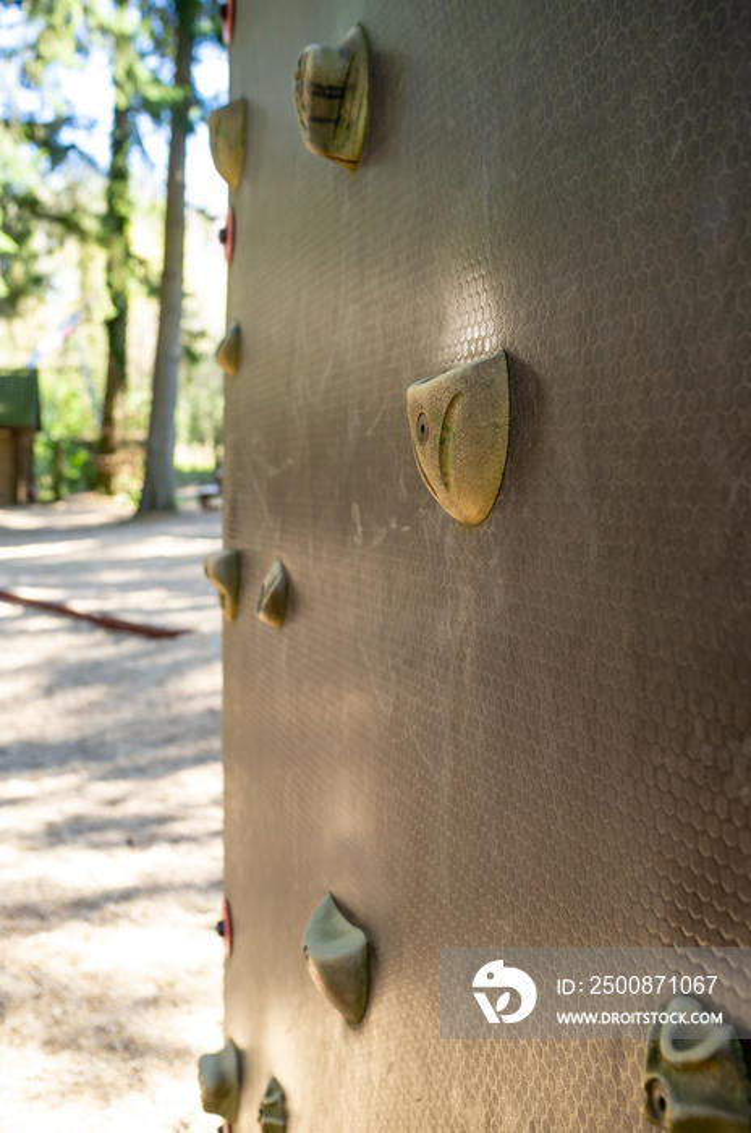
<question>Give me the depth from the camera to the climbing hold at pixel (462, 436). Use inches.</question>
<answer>42.7</answer>
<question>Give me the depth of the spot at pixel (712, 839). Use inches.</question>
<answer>34.8</answer>
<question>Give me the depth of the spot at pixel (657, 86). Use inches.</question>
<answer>36.3</answer>
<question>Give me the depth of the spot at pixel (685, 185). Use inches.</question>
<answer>35.4</answer>
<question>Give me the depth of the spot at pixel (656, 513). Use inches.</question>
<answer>36.2</answer>
